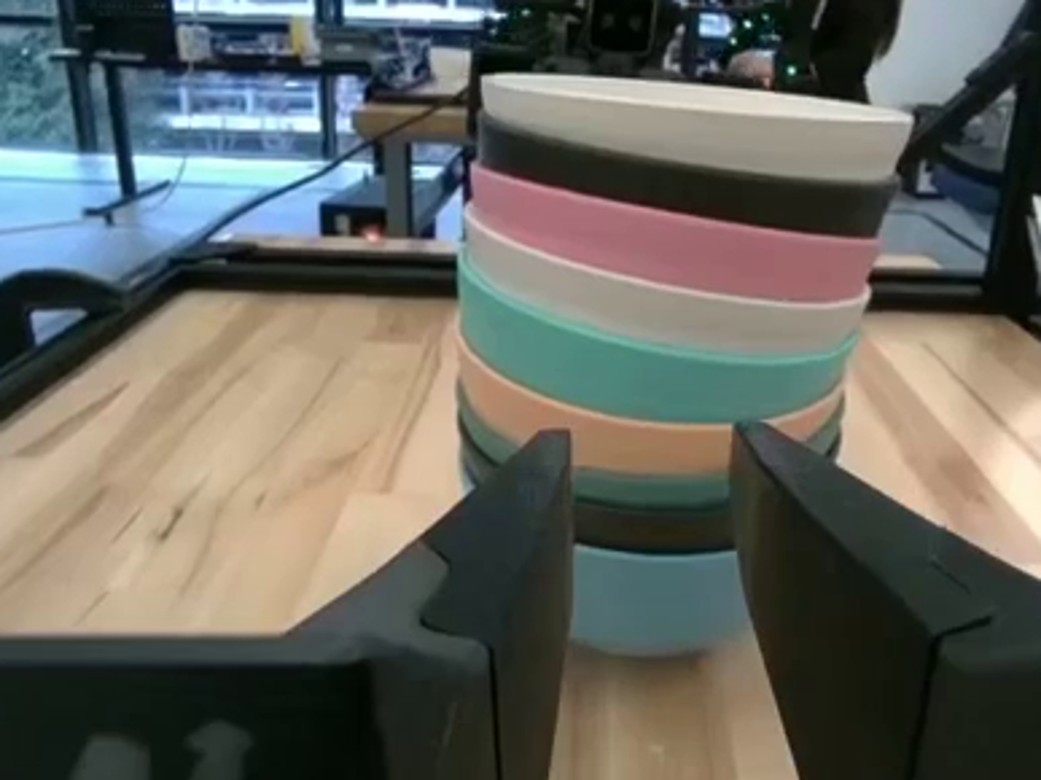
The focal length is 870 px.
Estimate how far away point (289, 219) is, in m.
4.253
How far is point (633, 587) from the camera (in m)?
0.284
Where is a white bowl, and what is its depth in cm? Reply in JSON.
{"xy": [749, 130], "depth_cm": 23.0}
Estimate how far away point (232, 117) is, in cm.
498.8
